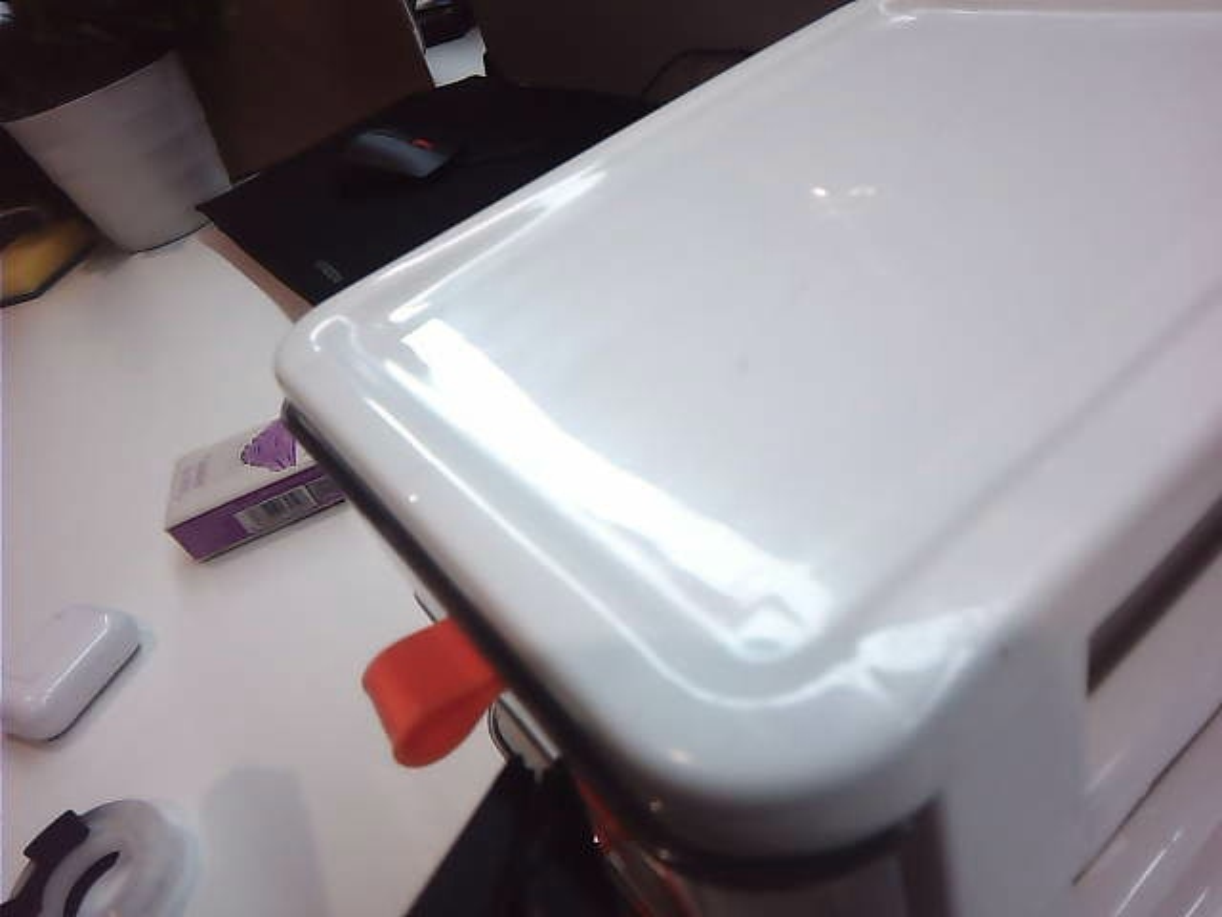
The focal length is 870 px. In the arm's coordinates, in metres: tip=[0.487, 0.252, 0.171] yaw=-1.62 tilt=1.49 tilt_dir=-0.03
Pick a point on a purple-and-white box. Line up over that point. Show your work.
Purple-and-white box: at (239, 488)
Where the gripper would land: (540, 793)
Error right in the image ≈ -0.193 m
Error up in the image ≈ 0.236 m
Image right, in the arm's axes = (cos(yaw), sin(yaw)) = (cos(-1.62), sin(-1.62)) = (-0.049, -0.999)
Image up, in the arm's axes = (-sin(yaw), cos(yaw)) = (0.999, -0.049)
Move = error right × image right + error up × image up = -0.193 × (-0.049, -0.999) + 0.236 × (0.999, -0.049) = (0.245, 0.181) m
New position = tip + move = (0.487, 0.252) + (0.245, 0.181) = (0.732, 0.433) m
Length of the move = √(0.245² + 0.181²) = 0.305 m
Lined up to begin with (within 0.02 m)? 0.305 ≥ 0.02, so no
